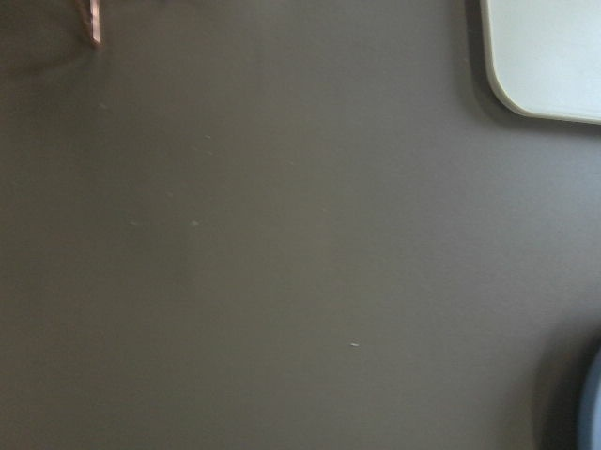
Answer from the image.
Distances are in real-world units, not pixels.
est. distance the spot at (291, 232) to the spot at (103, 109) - 0.128 metres.
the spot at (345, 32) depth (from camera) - 0.297 metres.
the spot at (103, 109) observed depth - 0.244 metres.
